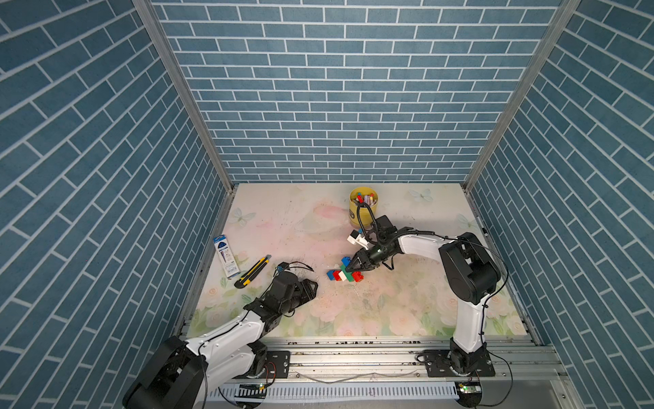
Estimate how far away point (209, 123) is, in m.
1.00
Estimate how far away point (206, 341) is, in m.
0.48
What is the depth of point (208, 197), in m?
1.08
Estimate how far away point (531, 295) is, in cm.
87.4
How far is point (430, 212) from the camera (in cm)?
114.4
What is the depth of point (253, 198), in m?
1.19
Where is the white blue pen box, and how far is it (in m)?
(228, 261), 0.959 m
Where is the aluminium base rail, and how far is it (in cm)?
(323, 368), 74.7 cm
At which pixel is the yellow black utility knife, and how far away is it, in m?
(245, 279), 0.908 m
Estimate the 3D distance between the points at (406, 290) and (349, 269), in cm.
22.9
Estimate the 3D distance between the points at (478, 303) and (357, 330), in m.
0.41
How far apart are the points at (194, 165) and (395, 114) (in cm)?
81.4
